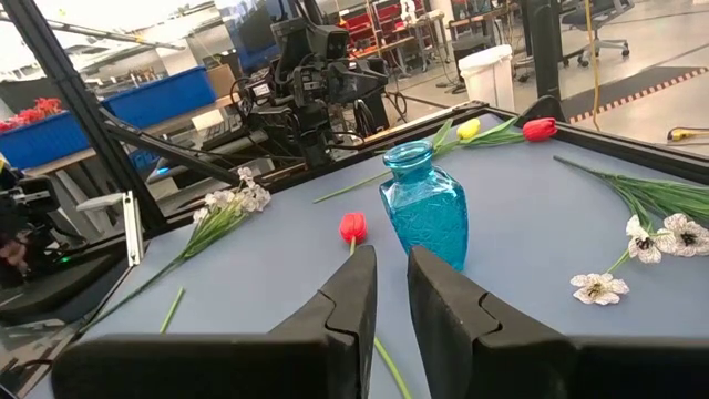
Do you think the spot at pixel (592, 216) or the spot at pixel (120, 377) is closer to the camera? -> The spot at pixel (120, 377)
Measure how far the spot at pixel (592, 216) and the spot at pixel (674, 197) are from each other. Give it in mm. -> 67 mm
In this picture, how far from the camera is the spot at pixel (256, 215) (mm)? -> 649 mm
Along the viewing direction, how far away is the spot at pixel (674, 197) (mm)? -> 325 mm
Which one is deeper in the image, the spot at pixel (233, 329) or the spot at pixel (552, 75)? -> The spot at pixel (552, 75)
